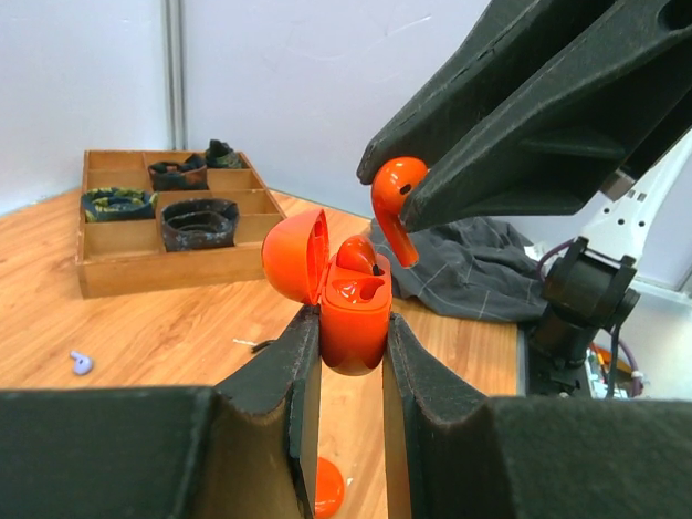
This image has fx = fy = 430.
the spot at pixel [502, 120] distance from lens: 0.106 m
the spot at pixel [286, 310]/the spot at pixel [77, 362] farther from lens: the spot at pixel [286, 310]
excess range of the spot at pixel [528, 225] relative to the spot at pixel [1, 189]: 0.161 m
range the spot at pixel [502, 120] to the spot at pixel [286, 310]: 0.446 m
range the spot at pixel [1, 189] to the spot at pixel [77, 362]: 0.385 m
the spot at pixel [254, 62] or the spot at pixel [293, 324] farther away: the spot at pixel [254, 62]
